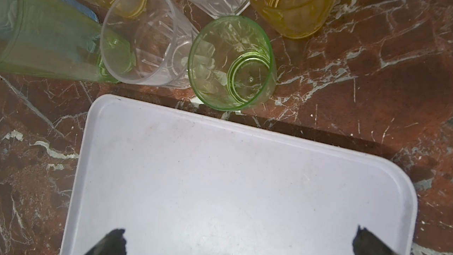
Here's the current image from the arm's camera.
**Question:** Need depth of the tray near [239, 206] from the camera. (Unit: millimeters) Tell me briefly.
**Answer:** Around 257 mm.

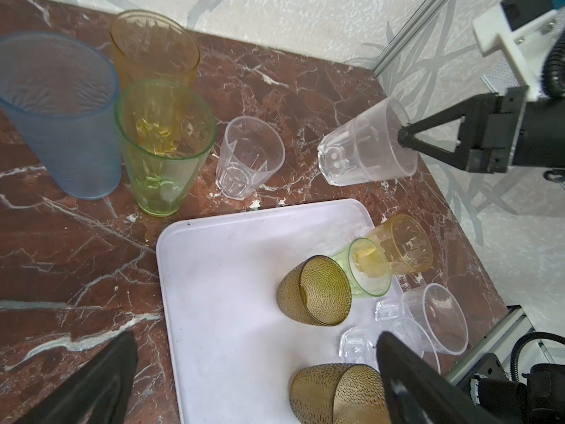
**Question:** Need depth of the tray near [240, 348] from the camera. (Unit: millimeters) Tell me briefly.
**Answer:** Around 286 mm.

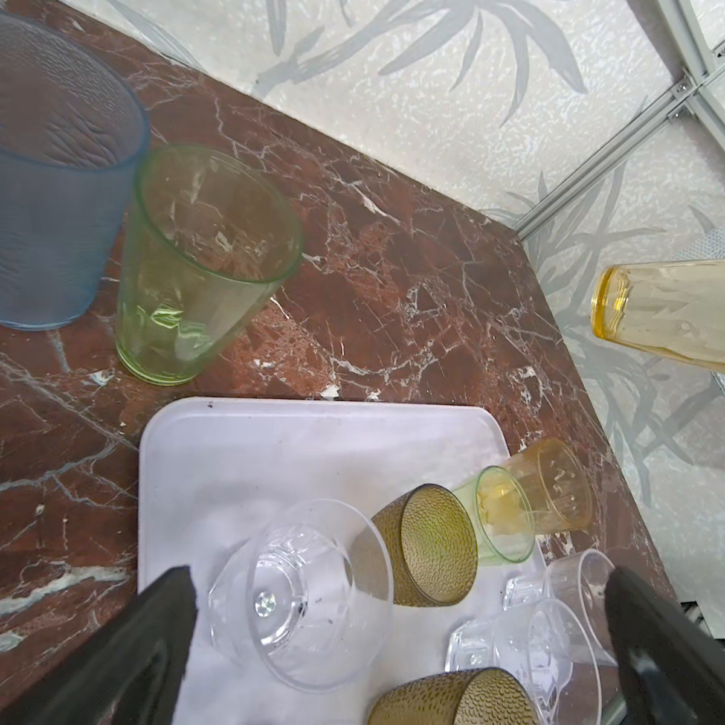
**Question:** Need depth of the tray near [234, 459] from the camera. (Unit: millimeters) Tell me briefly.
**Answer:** Around 295 mm.

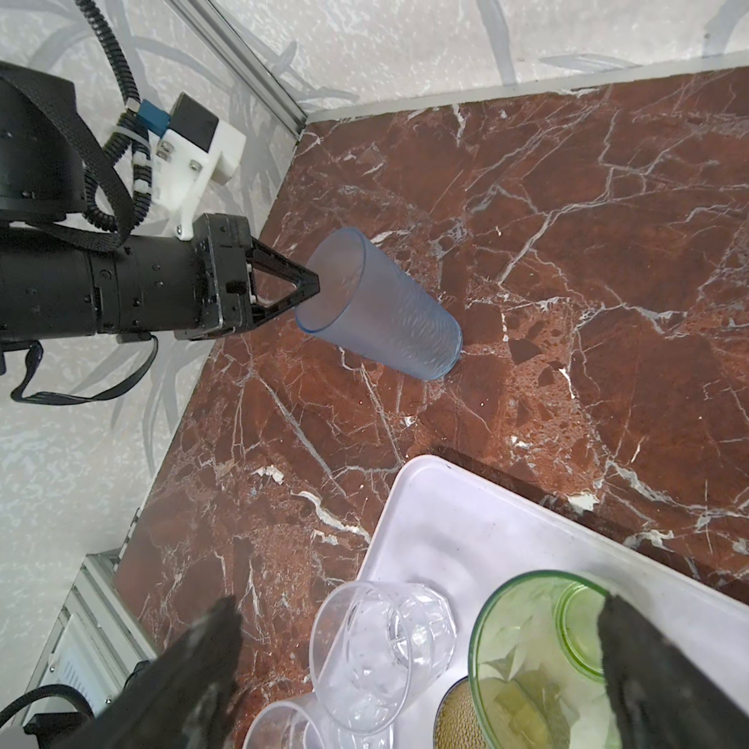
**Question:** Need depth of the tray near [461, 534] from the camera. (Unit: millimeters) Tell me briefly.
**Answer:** Around 359 mm.

